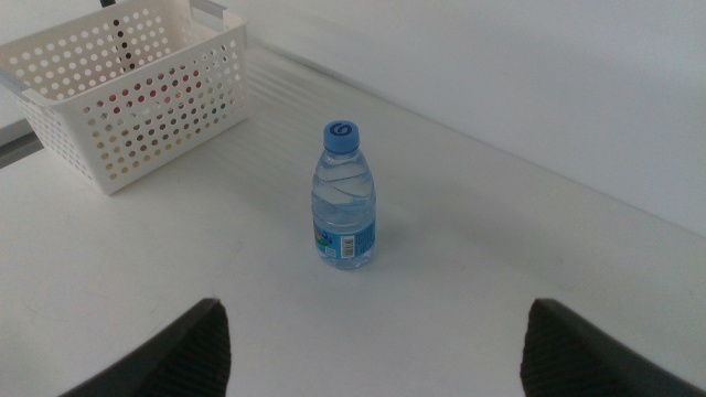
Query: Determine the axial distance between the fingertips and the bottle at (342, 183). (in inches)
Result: 12.5 inches
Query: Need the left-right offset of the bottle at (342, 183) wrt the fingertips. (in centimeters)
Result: left by 1.7 centimeters
